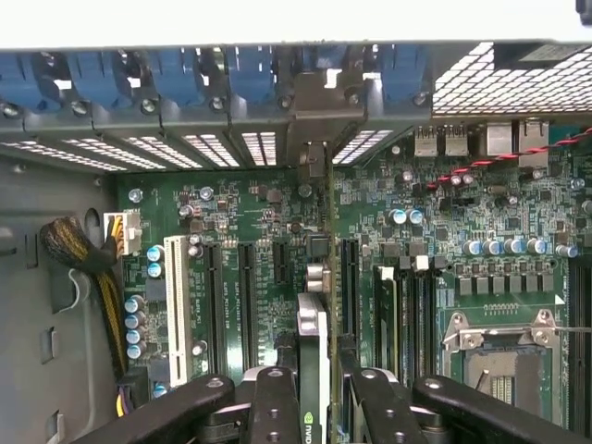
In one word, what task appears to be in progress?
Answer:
Assembly
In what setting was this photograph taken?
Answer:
Inside an open computer case
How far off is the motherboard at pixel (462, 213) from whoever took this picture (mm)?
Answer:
222
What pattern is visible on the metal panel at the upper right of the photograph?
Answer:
The metal panel has a mesh-like pattern of many small holes.
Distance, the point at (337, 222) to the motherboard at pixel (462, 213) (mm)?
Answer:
78
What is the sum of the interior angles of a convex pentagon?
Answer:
540 degrees
